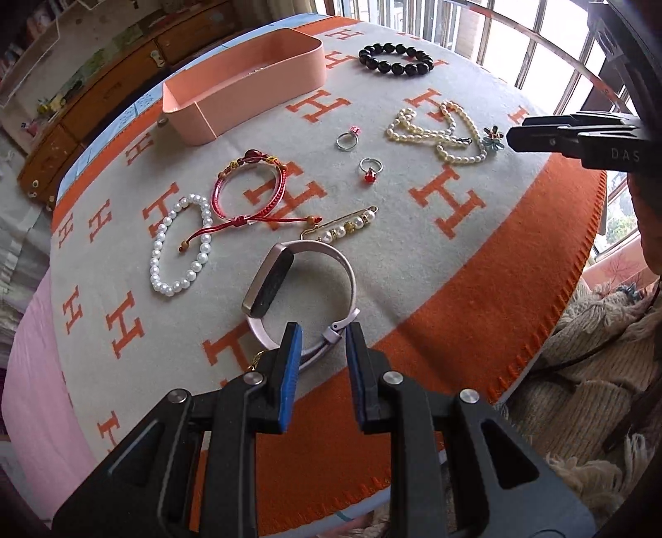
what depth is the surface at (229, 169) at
The camera is 191 millimetres from the surface at (229, 169).
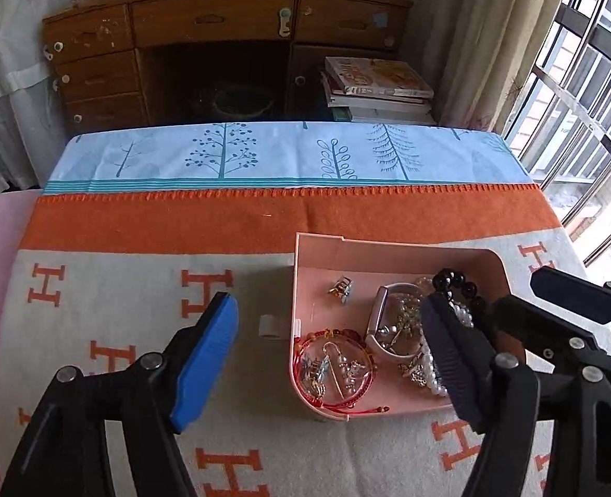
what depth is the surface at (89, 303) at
The camera is 240 millimetres from the surface at (89, 303).
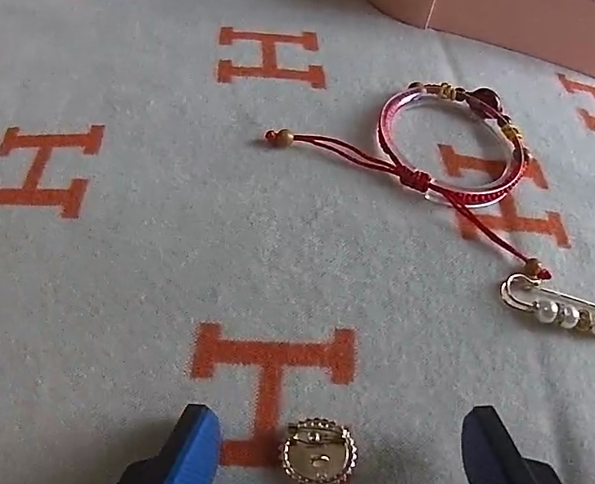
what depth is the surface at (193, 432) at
The camera is 100 millimetres from the surface at (193, 432).
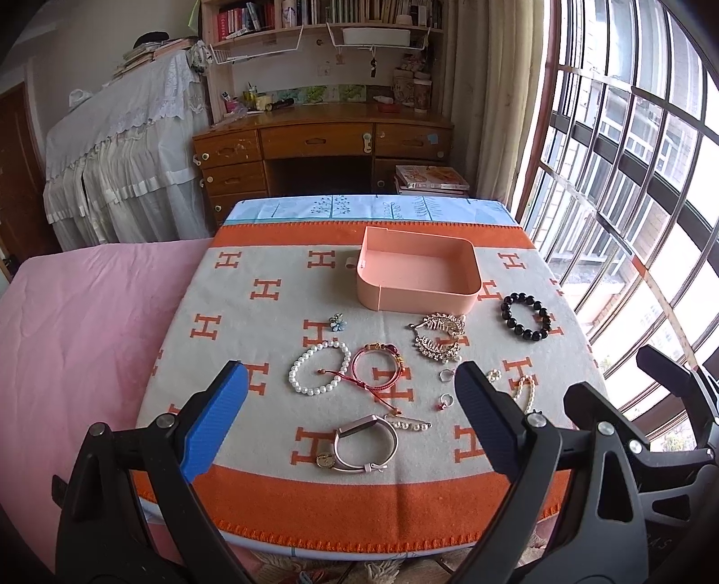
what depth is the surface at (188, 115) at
The camera is 1046 millimetres from the surface at (188, 115).
